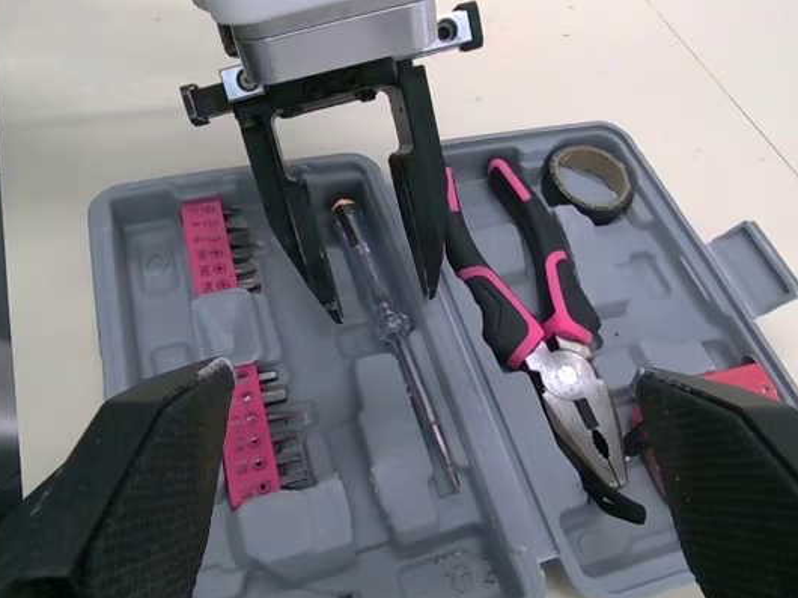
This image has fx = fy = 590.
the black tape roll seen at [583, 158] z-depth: 27.7 cm
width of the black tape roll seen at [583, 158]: 4.1 cm
